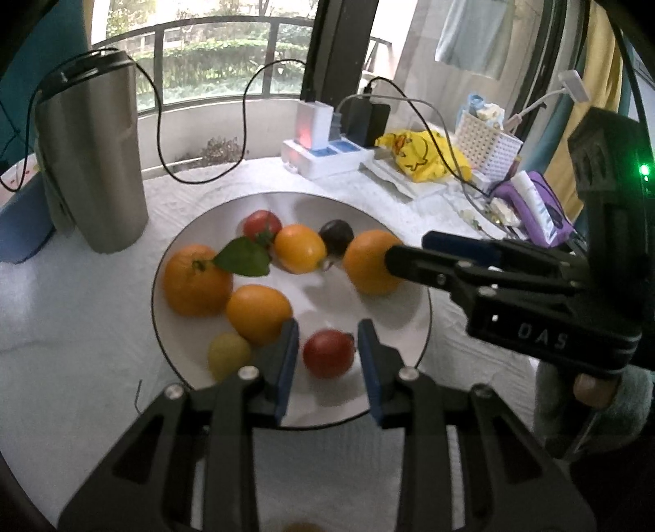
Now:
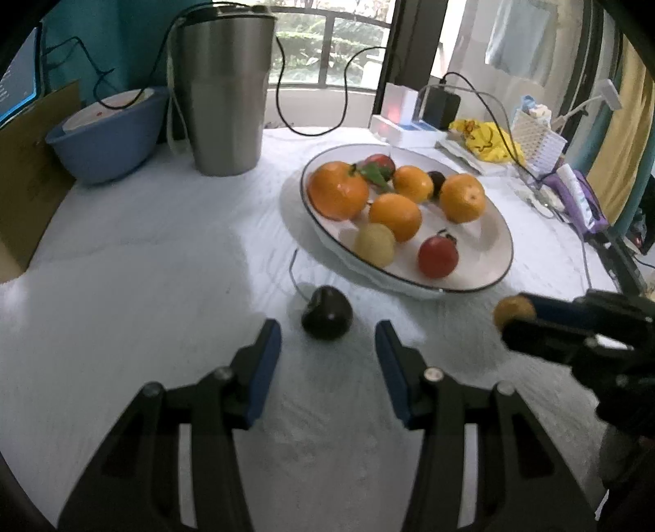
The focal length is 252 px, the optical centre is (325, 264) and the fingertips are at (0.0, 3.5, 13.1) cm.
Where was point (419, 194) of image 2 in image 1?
[306, 263]
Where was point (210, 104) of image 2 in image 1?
[76, 184]
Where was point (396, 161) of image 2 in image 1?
[283, 218]
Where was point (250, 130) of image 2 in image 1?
[124, 199]
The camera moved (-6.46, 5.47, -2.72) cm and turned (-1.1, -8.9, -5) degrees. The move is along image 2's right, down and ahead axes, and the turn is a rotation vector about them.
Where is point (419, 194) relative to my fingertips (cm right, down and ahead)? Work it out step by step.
Match in image 1: (306, 263)
Lens distortion: too large to triangulate
Estimated depth ≈ 19.2 cm
Right of the camera ≈ 7.8 cm
Down from the camera ≈ -5.8 cm
Offset = (right, down, depth) - fingertips = (7.8, -5.8, 19.2) - (0.0, 3.5, 13.1) = (7.8, -9.3, 6.1) cm
Is that point where the fingertips would close? no
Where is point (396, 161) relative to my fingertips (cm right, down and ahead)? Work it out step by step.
Match in image 1: (283, 218)
Lens distortion: too large to triangulate
Estimated depth ≈ 23.1 cm
Right of the camera ≈ 7.1 cm
Down from the camera ≈ -10.3 cm
Offset = (right, down, depth) - fingertips = (7.1, -10.3, 23.1) - (0.0, 3.5, 13.1) = (7.1, -13.8, 10.0) cm
Is that point where the fingertips would close? no
